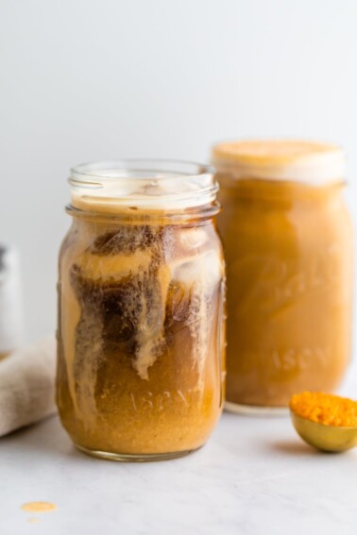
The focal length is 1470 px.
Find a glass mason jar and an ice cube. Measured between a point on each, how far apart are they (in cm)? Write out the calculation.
Glass mason jar: pixel (142, 310), depth ≈ 68.3 cm
Ice cube: pixel (197, 269), depth ≈ 69.3 cm
Gap in the image plane ≈ 3.2 cm
Depth gap = 69.3 - 68.3 = 1.0 cm
Total distance = sqrt(gap in the image plane^2 + depth gap^2) = sqrt(3.2^2 + 1.0^2) = 3.4 cm
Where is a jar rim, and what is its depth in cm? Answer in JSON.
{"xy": [143, 185], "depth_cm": 69.5}
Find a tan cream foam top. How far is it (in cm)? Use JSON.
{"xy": [281, 160], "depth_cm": 74.7}
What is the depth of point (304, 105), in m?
0.89
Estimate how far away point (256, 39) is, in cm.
87.2
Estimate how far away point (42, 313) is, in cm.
93.6
